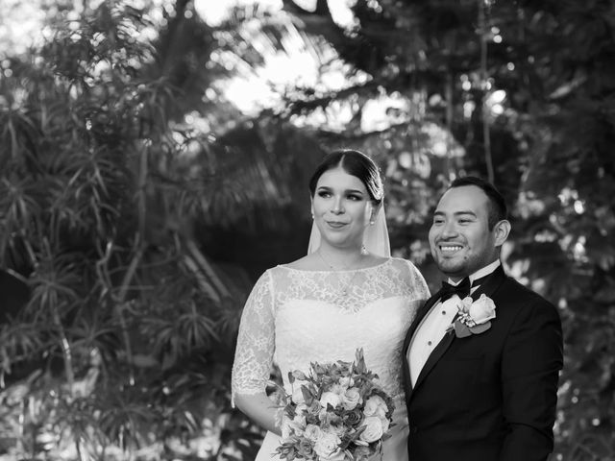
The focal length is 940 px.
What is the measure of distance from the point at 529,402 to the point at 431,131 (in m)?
4.02

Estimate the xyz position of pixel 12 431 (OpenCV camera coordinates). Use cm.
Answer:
(-185, 126, 592)

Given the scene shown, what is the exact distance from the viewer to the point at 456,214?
3178 millimetres

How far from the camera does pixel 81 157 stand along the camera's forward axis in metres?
5.19

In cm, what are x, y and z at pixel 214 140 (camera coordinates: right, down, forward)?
(-56, -54, 568)

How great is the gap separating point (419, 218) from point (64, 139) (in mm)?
2278

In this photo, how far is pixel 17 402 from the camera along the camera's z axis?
5492mm

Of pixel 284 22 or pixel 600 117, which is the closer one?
pixel 600 117

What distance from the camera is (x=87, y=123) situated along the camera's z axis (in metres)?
5.35

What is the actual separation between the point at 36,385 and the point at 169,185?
1.41 meters

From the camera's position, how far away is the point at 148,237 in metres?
5.79

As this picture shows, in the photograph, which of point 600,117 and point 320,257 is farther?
point 600,117

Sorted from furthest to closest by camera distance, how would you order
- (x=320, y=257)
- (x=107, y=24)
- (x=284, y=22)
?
(x=284, y=22) → (x=107, y=24) → (x=320, y=257)

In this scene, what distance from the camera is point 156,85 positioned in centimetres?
524

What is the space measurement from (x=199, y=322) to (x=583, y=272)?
230 cm

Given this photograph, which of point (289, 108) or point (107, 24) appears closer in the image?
point (107, 24)

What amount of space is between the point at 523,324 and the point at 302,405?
73cm

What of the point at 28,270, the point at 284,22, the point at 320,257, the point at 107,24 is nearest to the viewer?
the point at 320,257

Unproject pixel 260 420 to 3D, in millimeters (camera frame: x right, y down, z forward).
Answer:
(-175, 712, 3541)

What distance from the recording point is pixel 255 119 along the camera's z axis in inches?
275

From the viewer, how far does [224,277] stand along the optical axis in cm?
632

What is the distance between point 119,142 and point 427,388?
2951 mm

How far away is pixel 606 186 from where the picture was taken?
18.0 feet
